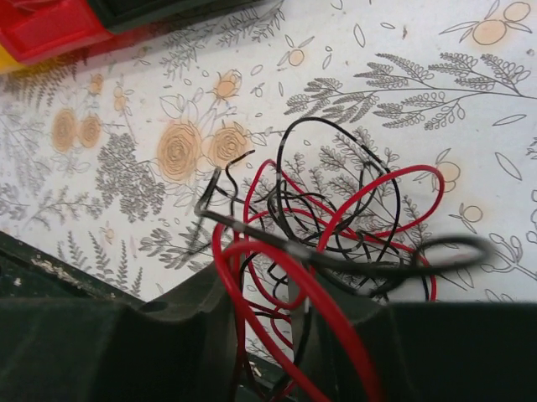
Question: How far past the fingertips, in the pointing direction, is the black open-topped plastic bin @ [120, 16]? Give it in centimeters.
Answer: about 14.1 centimeters

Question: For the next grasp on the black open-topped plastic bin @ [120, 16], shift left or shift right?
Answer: left

